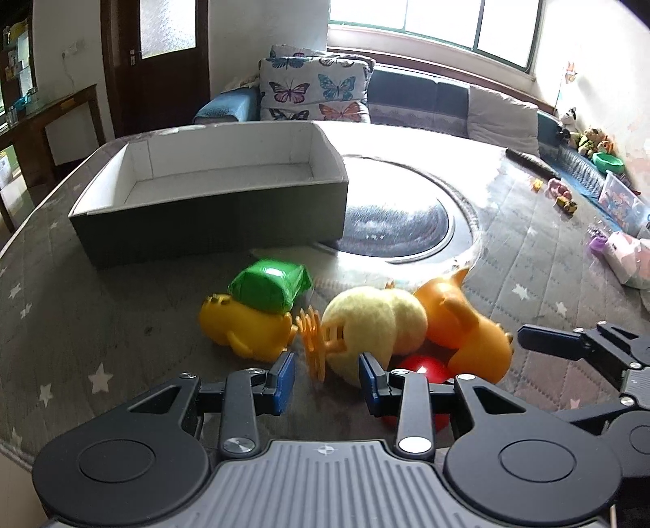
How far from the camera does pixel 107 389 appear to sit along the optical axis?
177mm

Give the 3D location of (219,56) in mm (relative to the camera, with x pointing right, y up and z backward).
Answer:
(-703, 1501, -1456)

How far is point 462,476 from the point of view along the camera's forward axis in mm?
48

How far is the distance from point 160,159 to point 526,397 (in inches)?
20.21

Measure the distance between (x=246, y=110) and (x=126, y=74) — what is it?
1.415 m

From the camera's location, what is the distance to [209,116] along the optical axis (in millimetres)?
1092

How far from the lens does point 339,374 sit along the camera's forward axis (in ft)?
0.629

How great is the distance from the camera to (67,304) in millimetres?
224

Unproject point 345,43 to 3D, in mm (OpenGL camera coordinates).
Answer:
(148, 1953, -1848)

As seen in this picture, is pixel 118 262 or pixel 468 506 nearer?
pixel 468 506

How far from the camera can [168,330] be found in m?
0.220

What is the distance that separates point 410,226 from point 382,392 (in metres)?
0.279

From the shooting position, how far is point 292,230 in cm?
28.6

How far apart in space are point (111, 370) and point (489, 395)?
24.7 centimetres

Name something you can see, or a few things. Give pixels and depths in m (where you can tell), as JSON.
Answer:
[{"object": "pink bag", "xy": [625, 256]}, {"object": "fuzzy yellow plush duck", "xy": [365, 325], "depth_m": 0.177}, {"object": "green packet", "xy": [267, 286], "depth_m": 0.194}, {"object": "dark round glass plate", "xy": [393, 223]}, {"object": "yellow rubber toy", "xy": [244, 329], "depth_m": 0.189}, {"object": "red ball", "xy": [422, 366]}]

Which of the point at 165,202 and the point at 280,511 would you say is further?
the point at 165,202

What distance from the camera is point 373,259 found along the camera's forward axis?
0.300m

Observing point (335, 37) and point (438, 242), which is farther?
point (335, 37)
